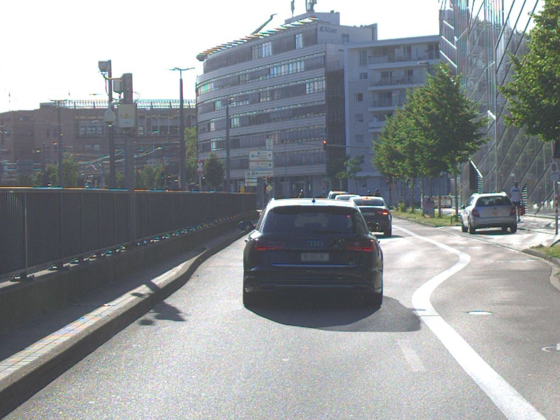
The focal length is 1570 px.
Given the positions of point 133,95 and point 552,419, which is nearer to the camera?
point 552,419

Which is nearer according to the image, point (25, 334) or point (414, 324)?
point (25, 334)

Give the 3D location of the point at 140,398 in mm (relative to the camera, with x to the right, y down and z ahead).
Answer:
(-1043, 1395, 11726)

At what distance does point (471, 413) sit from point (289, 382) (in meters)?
2.18

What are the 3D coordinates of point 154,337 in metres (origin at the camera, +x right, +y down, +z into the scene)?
(-1.30, 1.32, 16.34)

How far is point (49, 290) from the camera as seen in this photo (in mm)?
16926

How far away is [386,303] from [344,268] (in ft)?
3.26

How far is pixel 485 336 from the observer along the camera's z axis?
1682 centimetres

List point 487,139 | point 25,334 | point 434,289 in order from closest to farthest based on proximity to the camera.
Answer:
1. point 25,334
2. point 434,289
3. point 487,139

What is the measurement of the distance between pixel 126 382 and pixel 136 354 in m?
2.30

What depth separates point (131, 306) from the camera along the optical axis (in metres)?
18.5

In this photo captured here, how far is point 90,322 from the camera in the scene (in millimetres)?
16417

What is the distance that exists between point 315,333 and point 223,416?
20.7 ft

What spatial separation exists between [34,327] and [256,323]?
3298 millimetres

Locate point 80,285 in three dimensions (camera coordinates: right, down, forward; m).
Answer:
(-2.41, 0.91, 18.97)

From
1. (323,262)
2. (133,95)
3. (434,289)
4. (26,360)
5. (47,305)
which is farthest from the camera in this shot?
(133,95)

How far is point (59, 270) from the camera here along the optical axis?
767 inches

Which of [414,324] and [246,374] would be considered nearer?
[246,374]

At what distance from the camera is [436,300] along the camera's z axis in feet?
71.8

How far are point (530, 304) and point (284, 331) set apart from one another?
5086mm

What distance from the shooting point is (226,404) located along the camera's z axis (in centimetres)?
1136

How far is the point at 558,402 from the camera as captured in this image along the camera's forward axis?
11.4m

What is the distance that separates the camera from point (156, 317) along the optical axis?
18.9 meters
